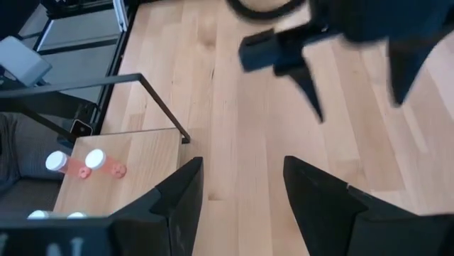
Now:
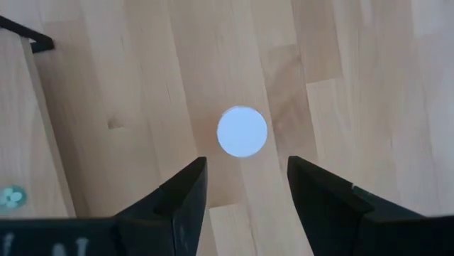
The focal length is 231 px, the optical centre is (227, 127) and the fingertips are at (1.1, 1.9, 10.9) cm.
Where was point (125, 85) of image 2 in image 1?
[227, 172]
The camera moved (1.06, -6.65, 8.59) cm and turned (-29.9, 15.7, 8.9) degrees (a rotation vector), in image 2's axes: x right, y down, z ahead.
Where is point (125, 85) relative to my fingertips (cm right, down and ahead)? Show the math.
In image 1: (227, 172)
Lens distortion: small
Without the rotation = (227, 172) rotated by (29.9, -15.7, -8.9) degrees = (157, 52)
Parallax in y = 52 - 85 = -33 px
Pixels from centre = 52 - 127 = -75 px
Depth = (focal length * move down - pixels from centre * move ahead) / parallax = (231 * (-6.65) - (-75) * 8.59) / (-33) = (-1536.15 - (-644.25)) / (-33) = -891.9 / (-33) = 27.0 cm
Right of the camera = (x - centre x) * depth / focal length = (125 - 227) * 27.0 / 231 = -11.9 cm
Down from the camera = (y - centre y) * depth / focal length = (85 - 127) * 27.0 / 231 = -4.9 cm
Offset = (right, down, depth) - fingertips = (-11.9, -4.9, 27.0) - (1.1, 1.9, 10.9) = (-13.0, -6.8, 16.1) cm
Would closing now pinch that exact spot? no
